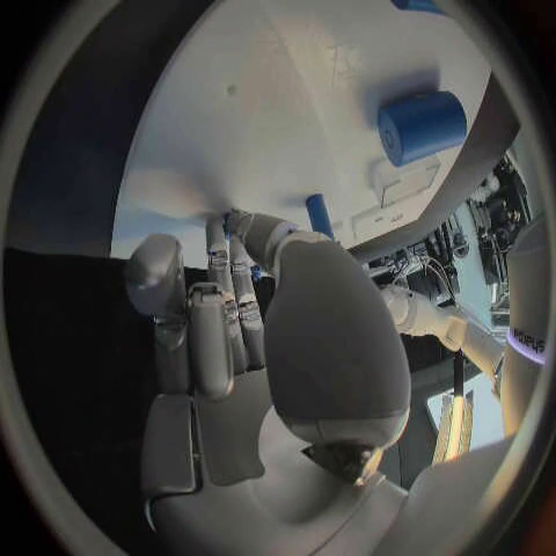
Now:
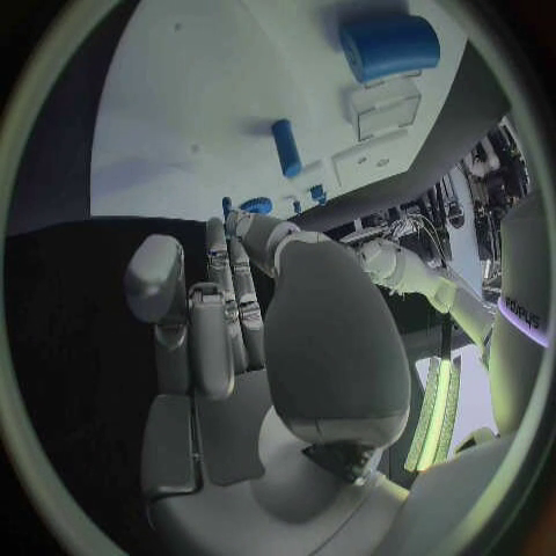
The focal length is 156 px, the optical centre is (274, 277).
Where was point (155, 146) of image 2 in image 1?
[187, 205]
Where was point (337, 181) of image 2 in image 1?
[354, 236]
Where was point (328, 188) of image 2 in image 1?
[345, 243]
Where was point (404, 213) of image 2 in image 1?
[410, 251]
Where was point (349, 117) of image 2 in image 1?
[373, 185]
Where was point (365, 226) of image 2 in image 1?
[372, 266]
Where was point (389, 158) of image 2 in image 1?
[403, 213]
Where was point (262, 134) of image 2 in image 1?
[295, 205]
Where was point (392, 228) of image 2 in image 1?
[399, 267]
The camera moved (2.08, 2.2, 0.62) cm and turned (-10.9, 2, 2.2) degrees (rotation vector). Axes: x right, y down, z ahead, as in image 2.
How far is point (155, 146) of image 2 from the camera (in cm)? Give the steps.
Match in image 1: (187, 205)
Lens distortion: too large to triangulate
Estimated depth ≈ 8.1 cm
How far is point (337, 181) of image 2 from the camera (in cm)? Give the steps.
Match in image 1: (354, 236)
Lens distortion: too large to triangulate
Estimated depth ≈ 24.2 cm
